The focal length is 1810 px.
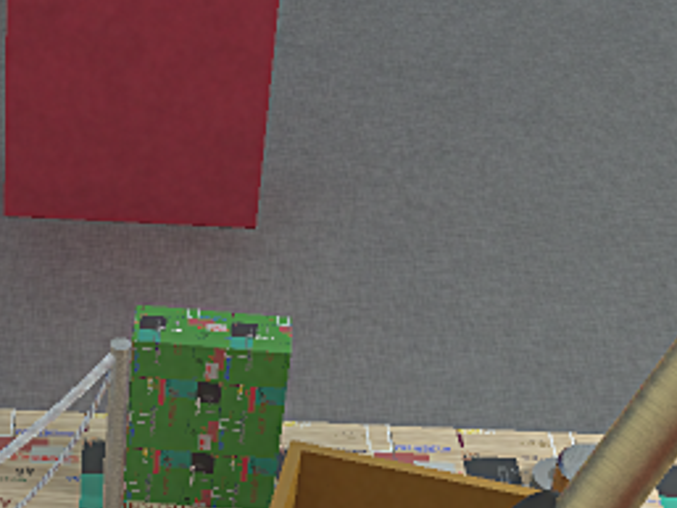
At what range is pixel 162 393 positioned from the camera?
179.6 centimetres

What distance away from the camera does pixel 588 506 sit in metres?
1.024

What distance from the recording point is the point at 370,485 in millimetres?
1793

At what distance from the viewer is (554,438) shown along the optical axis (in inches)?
80.59

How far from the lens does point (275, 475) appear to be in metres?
1.855
